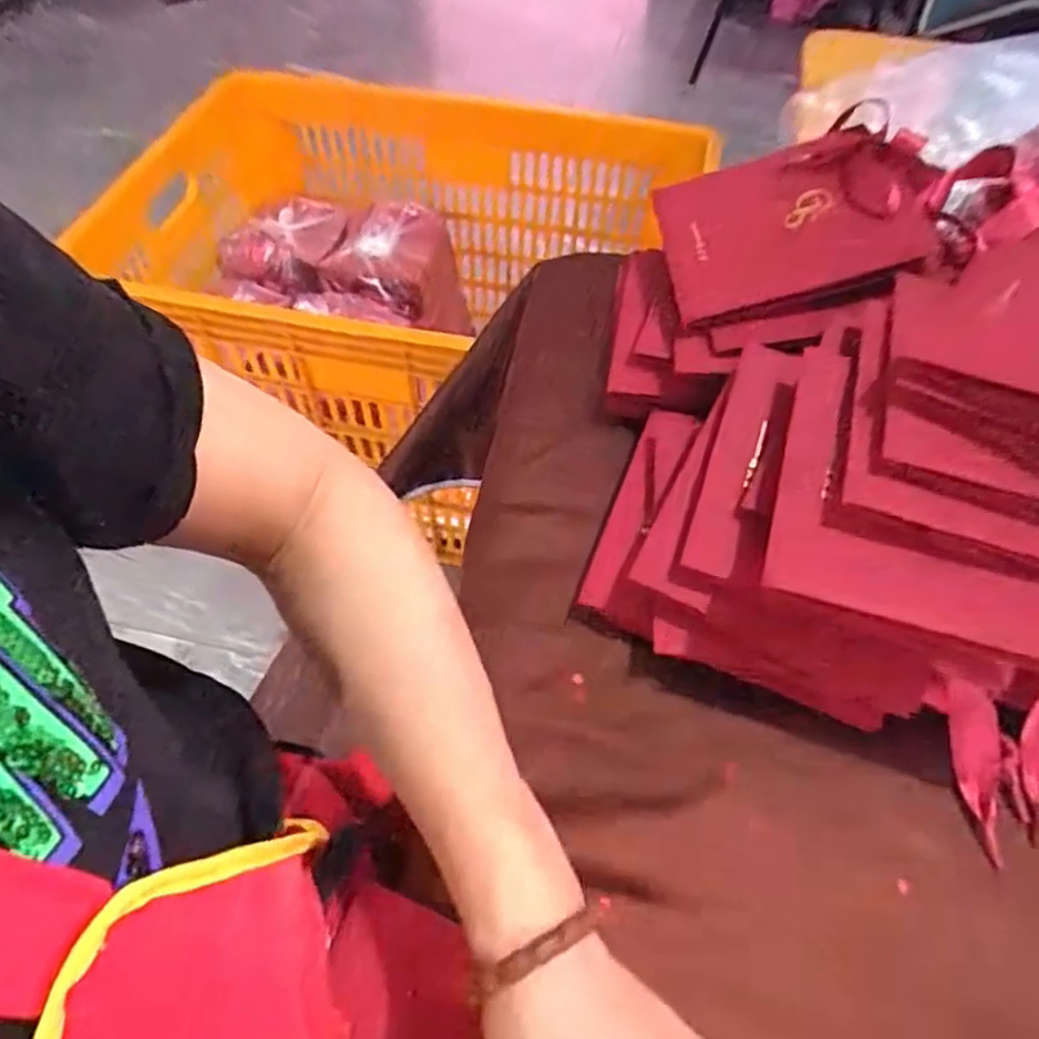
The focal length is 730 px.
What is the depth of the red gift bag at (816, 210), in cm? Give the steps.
Edges: (665, 257), (944, 172)
True size: about 17.4 cm
Apparent size = sqrt((944 - 665)^2 + (257 - 172)^2) = 292 px
Depth = focal length * true size / apparent size = 730 * 17.4 / 292 = 43.5 cm
